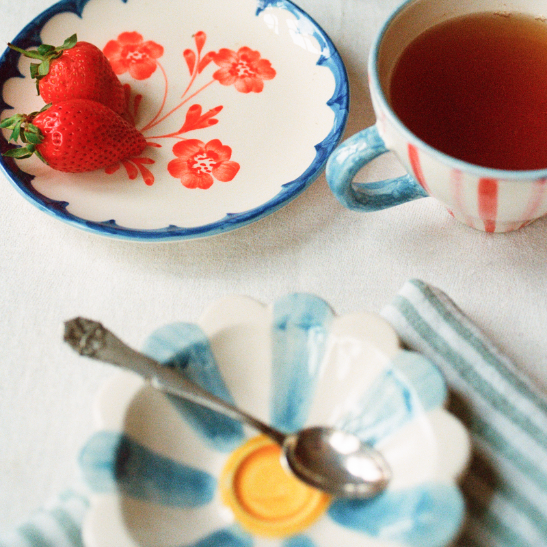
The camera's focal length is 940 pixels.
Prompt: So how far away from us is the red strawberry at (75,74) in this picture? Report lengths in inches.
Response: The camera is 15.9 inches from the red strawberry at (75,74).

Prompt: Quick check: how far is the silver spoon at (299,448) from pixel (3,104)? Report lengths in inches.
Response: I'd say 8.5 inches.

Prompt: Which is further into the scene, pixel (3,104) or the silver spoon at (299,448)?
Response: Farther: pixel (3,104)

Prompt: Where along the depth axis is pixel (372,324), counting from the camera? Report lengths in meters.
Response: Its depth is about 0.316 meters.

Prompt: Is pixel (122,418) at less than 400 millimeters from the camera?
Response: yes

